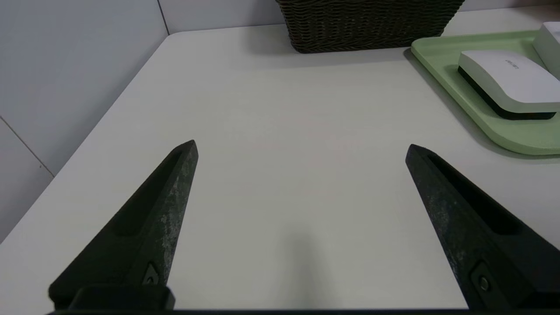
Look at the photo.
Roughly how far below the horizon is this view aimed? Approx. 42°
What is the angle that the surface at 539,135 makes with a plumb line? Approx. 89°
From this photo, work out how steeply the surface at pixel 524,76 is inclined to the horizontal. Approx. 4°
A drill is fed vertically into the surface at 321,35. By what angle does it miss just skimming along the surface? Approx. 13°
